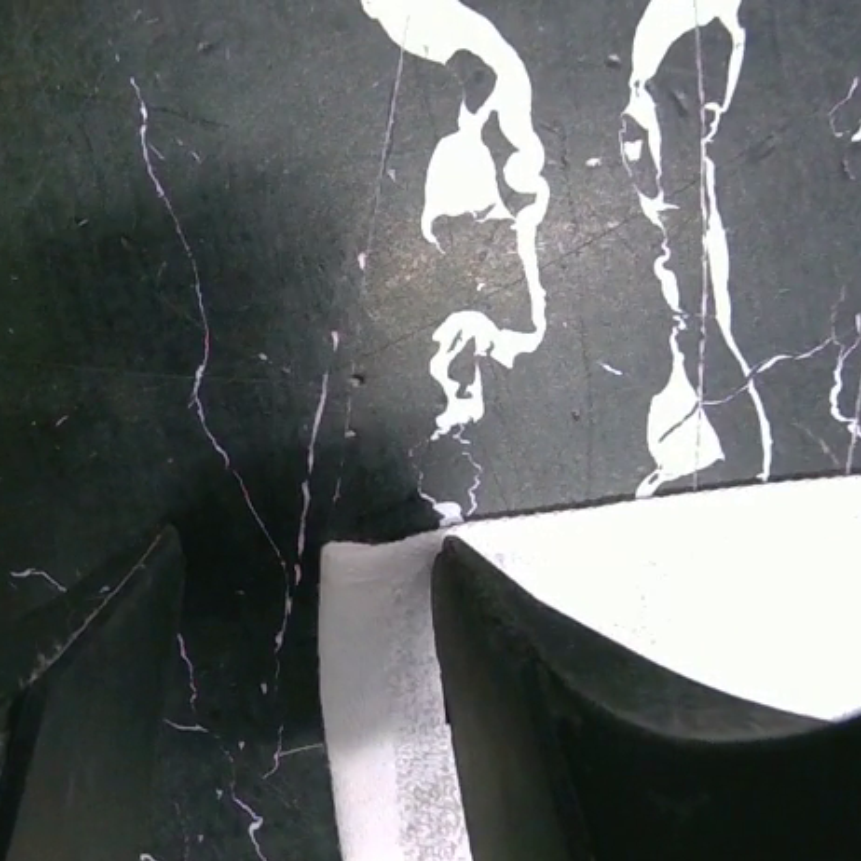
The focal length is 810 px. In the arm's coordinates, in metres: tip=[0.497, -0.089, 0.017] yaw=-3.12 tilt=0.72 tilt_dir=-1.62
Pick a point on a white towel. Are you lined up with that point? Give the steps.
White towel: at (824, 595)
Going straight down, the gripper lands at: (302, 554)
Error right in the image ≈ 0.101 m
Error up in the image ≈ -0.010 m
Image right, in the arm's axes = (cos(yaw), sin(yaw)) = (cos(-3.12), sin(-3.12)) = (-1.000, -0.022)
Image up, in the arm's axes = (-sin(yaw), cos(yaw)) = (0.022, -1.000)
Move = error right × image right + error up × image up = 0.101 × (-1.000, -0.022) + (-0.010) × (0.022, -1.000) = (-0.101, 0.008) m
New position = tip + move = (0.497, -0.089) + (-0.101, 0.008) = (0.396, -0.081) m
Length of the move = √((-0.101)² + 0.008²) = 0.101 m
Lined up (within 0.02 m)? 0.101 ≥ 0.02, so no
